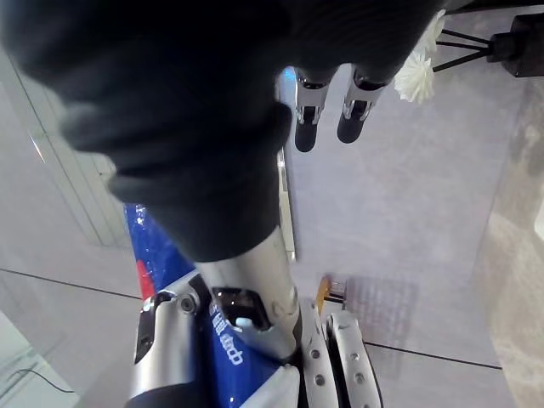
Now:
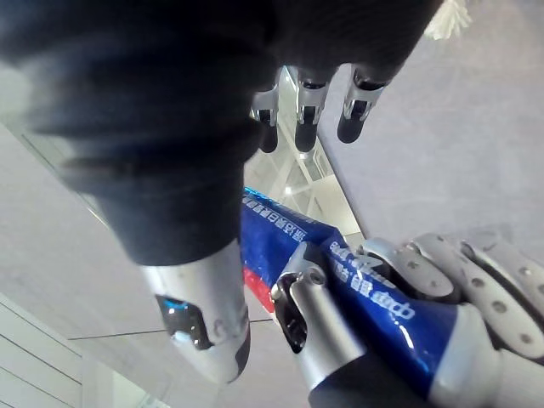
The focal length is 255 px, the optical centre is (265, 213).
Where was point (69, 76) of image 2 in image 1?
on the gripper
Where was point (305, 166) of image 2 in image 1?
hidden
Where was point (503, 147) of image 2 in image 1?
[434, 218]
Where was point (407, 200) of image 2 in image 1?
[342, 235]
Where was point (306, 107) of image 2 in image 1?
on the gripper
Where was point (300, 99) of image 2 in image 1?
on the gripper
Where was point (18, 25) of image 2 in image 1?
on the gripper
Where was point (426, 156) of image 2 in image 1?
[369, 202]
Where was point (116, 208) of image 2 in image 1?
on the gripper
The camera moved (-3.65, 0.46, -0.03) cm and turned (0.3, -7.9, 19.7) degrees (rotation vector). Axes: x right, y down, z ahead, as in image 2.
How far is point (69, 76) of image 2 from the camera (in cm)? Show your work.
In image 1: it moves with the camera, so can't triangulate
Depth by eye ≈ 4.1 cm
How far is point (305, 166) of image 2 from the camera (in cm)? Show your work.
In image 1: hidden, so can't triangulate
Depth by eye ≈ 45.2 cm
